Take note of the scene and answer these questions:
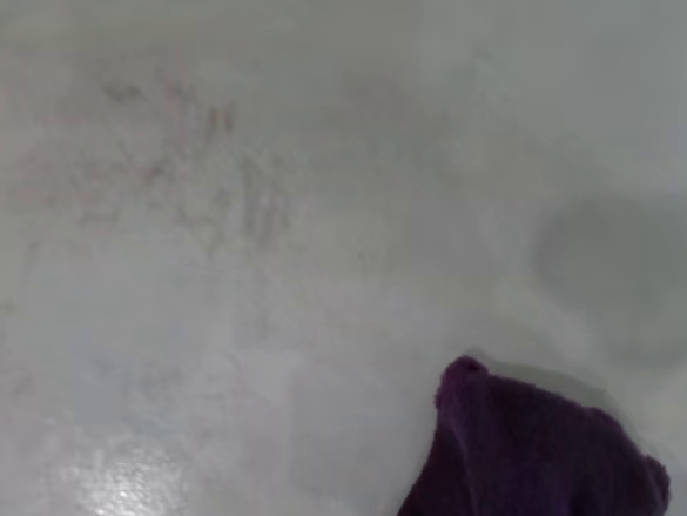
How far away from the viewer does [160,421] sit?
7.80 inches

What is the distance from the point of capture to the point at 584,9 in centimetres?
22.0

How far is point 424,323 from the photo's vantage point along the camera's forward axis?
0.666ft

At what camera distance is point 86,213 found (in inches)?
8.23

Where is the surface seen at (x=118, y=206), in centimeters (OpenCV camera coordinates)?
(-6.6, -1.5, 20.9)

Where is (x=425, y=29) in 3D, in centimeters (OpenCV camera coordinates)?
(2.5, -7.0, 21.9)

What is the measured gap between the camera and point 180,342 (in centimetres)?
20.2

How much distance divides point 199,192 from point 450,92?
0.266 feet

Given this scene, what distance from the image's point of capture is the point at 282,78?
0.710ft

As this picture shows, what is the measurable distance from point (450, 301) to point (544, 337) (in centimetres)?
2.8

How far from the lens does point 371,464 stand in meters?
0.20

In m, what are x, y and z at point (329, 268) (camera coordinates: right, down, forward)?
(-0.004, 0.003, 0.206)

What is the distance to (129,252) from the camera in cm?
20.7

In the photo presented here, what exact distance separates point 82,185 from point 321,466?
0.349 ft

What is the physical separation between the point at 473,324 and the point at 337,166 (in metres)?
0.06

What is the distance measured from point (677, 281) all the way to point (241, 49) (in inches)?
5.72

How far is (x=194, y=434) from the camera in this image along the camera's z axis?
0.20m

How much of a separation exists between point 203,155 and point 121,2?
0.182 feet
